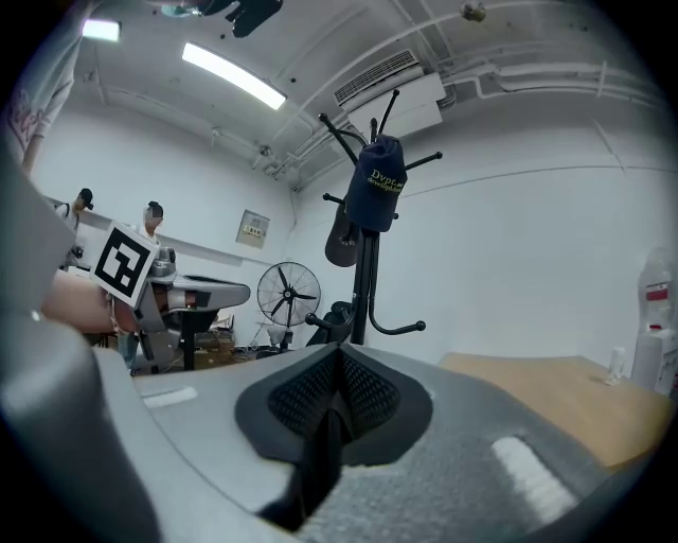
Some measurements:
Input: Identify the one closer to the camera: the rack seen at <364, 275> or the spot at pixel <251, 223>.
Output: The rack seen at <364, 275>
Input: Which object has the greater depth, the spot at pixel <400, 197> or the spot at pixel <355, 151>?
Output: The spot at pixel <355, 151>
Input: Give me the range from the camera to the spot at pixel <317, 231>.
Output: 7.4 feet
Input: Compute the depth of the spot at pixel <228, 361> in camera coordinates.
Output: 5.4 feet
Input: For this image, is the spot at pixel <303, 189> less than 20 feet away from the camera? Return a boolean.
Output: True
